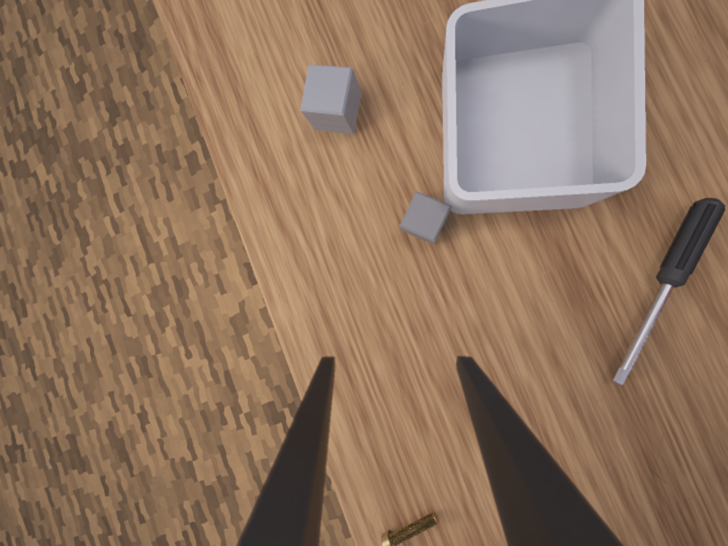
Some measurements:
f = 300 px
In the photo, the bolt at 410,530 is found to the right of the gripper.
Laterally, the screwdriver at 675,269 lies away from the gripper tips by 0.180 m right.
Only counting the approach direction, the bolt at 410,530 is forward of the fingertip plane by 0.035 m.
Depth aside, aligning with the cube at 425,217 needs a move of 0.030 m right and 0.011 m up.
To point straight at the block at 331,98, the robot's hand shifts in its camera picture up.
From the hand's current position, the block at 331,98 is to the left.
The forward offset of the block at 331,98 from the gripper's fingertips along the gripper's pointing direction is 0.164 m.
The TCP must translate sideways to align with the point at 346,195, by 0.025 m left.
